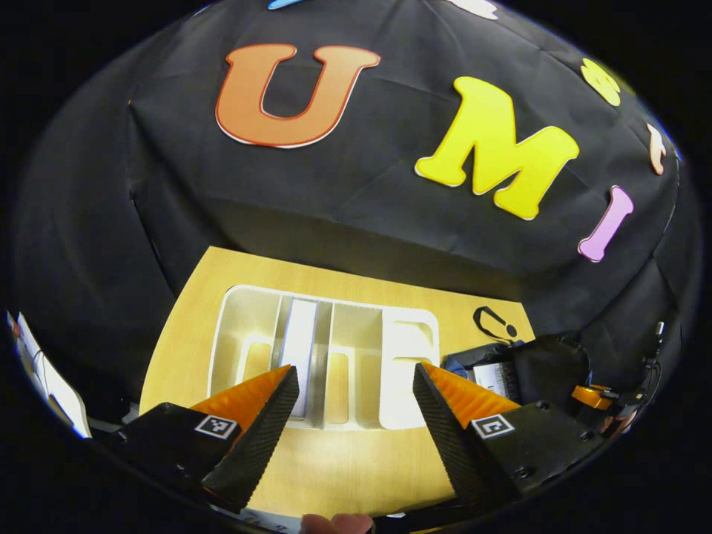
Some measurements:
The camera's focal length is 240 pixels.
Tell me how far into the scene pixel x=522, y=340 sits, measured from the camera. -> 23.6 in.
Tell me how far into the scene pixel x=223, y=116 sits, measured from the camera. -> 12.6 in.
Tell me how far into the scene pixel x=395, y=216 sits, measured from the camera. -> 19.9 in.
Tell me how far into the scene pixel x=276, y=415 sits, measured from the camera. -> 3.7 in.
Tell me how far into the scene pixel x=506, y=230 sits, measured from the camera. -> 19.7 in.
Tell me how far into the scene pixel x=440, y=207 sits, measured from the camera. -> 18.9 in.
